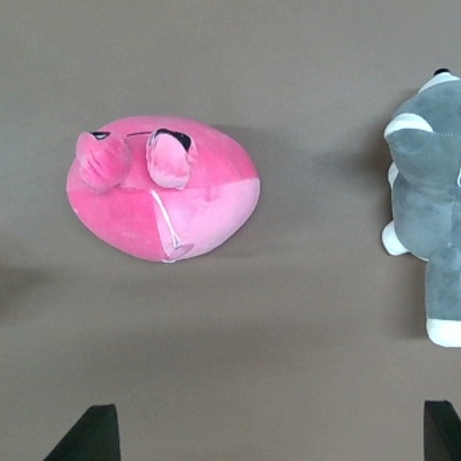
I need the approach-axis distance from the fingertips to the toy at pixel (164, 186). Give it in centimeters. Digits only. 28.3
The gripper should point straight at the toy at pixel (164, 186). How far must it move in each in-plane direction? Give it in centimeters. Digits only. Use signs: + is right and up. (-10.6, 5.8)
